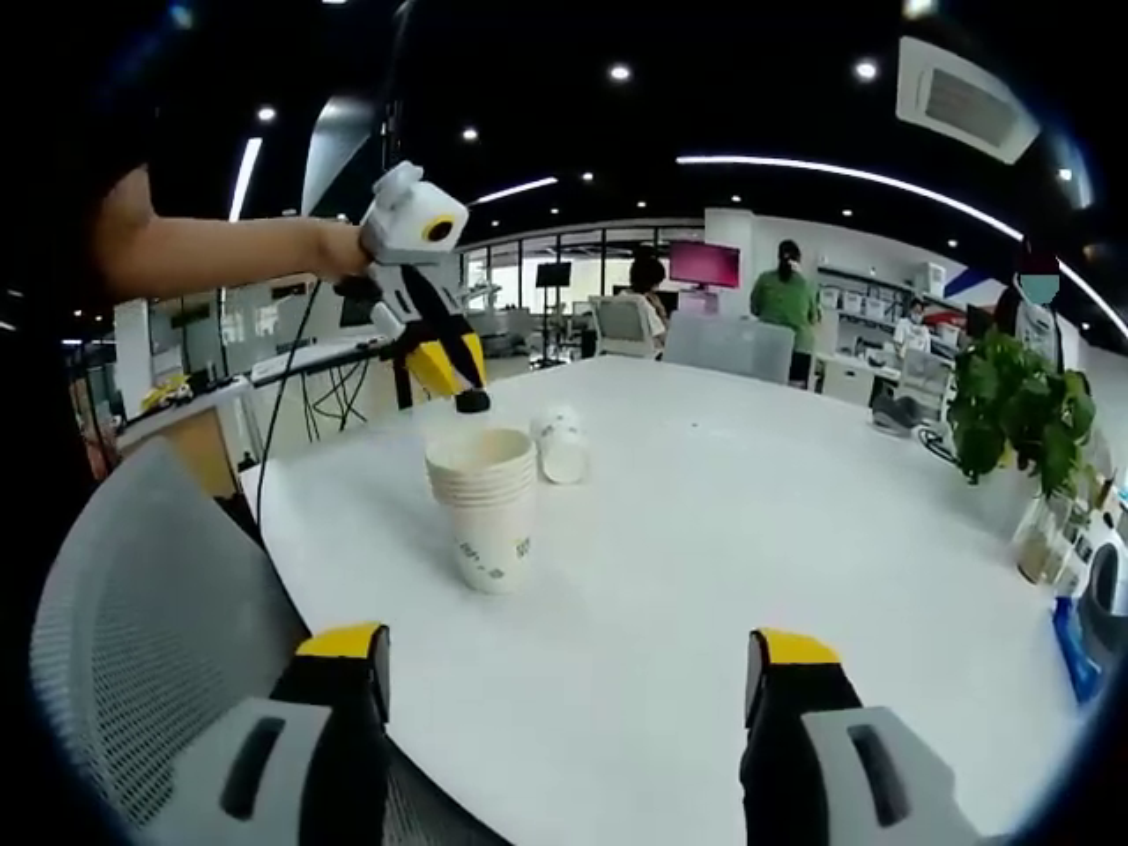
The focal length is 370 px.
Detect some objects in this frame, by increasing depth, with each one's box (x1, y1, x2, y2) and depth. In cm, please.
- white paper cup: [448, 485, 536, 594]; 23.7 cm
- white paper cup: [427, 428, 536, 485]; 26.7 cm
- white paper cup: [539, 428, 589, 485]; 40.6 cm
- white paper cup: [531, 405, 582, 444]; 44.1 cm
- gray mesh chair: [663, 310, 795, 384]; 107.3 cm
- gray mesh chair: [589, 296, 659, 358]; 216.1 cm
- pink screen monitor: [670, 241, 740, 289]; 261.0 cm

